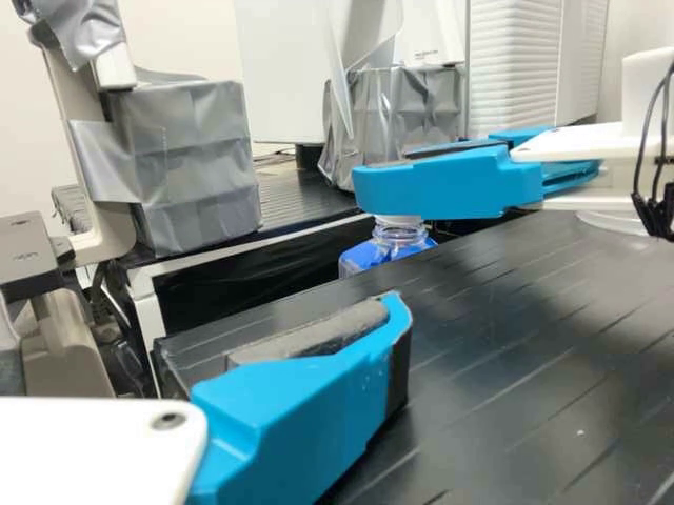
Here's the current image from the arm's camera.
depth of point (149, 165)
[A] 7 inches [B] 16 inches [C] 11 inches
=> C
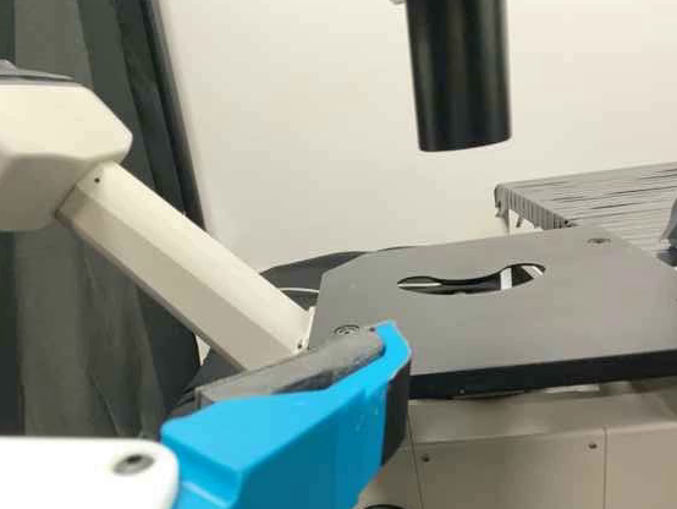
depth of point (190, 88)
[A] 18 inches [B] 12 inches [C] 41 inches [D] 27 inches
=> C
